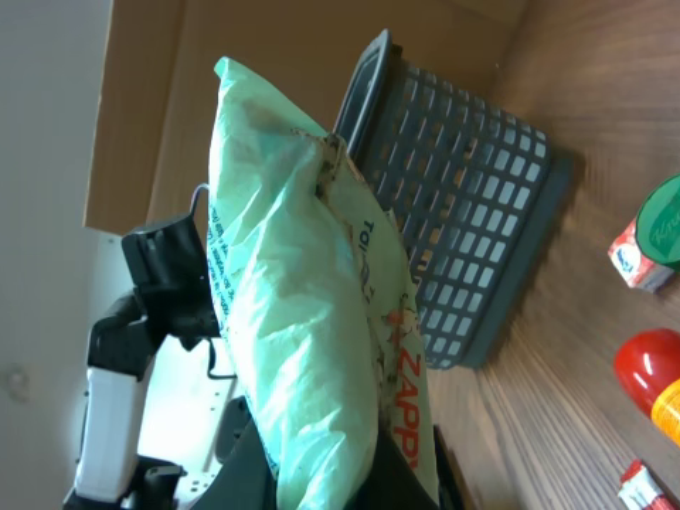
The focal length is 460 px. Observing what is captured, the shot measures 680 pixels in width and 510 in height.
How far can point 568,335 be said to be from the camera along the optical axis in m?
0.499

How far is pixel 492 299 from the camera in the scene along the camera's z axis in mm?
614

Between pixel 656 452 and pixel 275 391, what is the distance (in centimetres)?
40.9

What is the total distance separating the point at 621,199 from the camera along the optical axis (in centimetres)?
48.7

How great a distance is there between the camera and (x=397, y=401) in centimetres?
10.8

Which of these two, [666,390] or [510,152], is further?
[510,152]

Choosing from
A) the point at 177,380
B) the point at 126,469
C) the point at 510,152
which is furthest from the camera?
the point at 177,380

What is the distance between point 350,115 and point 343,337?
730 mm

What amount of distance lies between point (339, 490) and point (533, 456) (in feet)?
1.670

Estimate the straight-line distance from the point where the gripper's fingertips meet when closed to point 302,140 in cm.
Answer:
6.0

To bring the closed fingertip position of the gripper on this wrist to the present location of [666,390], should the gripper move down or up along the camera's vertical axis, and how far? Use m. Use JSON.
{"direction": "down", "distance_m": 0.054}

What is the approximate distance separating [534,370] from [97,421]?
48.5cm

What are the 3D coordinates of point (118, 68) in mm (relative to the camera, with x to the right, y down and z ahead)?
(-452, -380, 911)

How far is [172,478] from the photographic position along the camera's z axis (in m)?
0.568

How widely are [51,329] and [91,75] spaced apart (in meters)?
1.846

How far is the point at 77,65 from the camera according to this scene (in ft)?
9.402

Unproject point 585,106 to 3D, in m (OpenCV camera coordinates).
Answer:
(0.312, -0.189, 0.594)

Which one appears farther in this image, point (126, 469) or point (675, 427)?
point (126, 469)

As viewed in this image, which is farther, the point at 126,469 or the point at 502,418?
the point at 502,418

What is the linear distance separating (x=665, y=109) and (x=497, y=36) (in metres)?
0.501

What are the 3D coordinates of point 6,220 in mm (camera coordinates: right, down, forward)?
(-2345, -244, 3100)

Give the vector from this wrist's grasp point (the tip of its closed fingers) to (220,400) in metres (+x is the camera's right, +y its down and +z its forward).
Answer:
(-0.727, 0.850, 2.673)

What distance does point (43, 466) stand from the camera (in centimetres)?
361.7

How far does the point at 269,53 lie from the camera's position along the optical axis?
888 mm

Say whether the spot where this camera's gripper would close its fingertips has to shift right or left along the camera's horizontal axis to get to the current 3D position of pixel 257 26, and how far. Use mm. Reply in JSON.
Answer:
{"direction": "left", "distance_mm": 155}

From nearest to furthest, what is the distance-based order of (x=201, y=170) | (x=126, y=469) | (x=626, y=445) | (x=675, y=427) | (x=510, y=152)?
(x=675, y=427) < (x=626, y=445) < (x=126, y=469) < (x=510, y=152) < (x=201, y=170)

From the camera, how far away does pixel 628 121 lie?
1.679 feet
